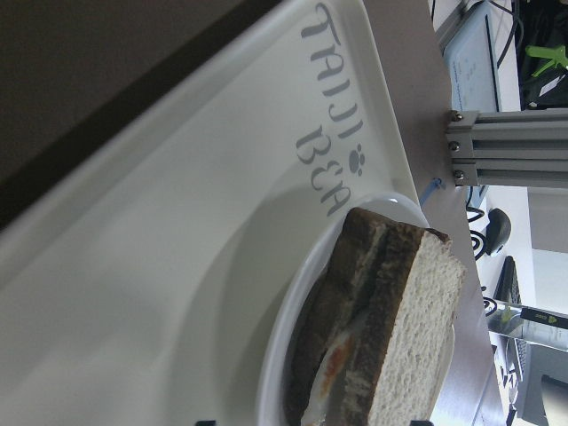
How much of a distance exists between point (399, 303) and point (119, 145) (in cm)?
14.2

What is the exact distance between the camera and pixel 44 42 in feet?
0.409

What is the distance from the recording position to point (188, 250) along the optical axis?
0.174m

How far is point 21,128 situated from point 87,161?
0.84 inches

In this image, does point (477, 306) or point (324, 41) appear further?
point (477, 306)

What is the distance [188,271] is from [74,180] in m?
0.060

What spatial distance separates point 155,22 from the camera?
15.1cm

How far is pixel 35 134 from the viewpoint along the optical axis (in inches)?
4.93

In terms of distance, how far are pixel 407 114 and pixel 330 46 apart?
0.112 metres

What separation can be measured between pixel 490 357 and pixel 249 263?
54.8 cm

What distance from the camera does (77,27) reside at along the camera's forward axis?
13.1cm

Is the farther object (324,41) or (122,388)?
(324,41)

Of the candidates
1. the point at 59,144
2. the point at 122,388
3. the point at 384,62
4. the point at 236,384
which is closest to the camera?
the point at 59,144

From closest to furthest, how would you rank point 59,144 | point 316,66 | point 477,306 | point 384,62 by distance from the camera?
point 59,144
point 316,66
point 384,62
point 477,306

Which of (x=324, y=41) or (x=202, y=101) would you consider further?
(x=324, y=41)

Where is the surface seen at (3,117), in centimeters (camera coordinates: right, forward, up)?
(-8.1, 11.8, 2.8)

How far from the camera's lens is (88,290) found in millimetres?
143

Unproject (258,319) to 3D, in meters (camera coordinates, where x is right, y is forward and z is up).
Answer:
(-0.013, 0.211, -0.054)

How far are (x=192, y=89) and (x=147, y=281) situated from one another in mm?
78

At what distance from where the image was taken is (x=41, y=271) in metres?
0.131

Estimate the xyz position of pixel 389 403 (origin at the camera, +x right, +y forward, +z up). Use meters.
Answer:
(0.052, 0.204, -0.093)

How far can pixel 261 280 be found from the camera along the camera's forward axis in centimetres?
21.0

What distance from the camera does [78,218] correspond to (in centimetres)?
13.8
